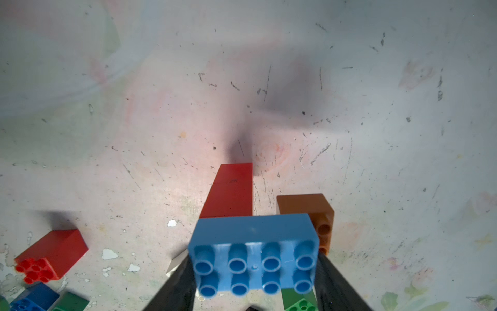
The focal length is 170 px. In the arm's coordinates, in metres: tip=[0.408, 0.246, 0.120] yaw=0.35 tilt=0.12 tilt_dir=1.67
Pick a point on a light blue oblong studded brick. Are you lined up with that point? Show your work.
Light blue oblong studded brick: at (253, 242)
Where the gripper would land: (252, 260)
Offset right in the image ≈ 0.000 m
Offset up in the image ≈ 0.021 m
Image right, in the arm's axes = (cos(yaw), sin(yaw)) = (cos(0.35), sin(0.35)) = (0.939, 0.343)
Image up, in the arm's axes = (-sin(yaw), cos(yaw)) = (-0.343, 0.939)
Move = offset right * image right + offset up * image up = 0.000 * (0.939, 0.343) + 0.021 * (-0.343, 0.939) = (-0.007, 0.020) m
Goal = tip + move = (0.408, 0.246) + (-0.007, 0.020) = (0.401, 0.266) m
Distance to move = sqrt((-0.007)^2 + 0.020^2) = 0.021 m
Lined up (within 0.02 m)? 0.021 >= 0.02, so no
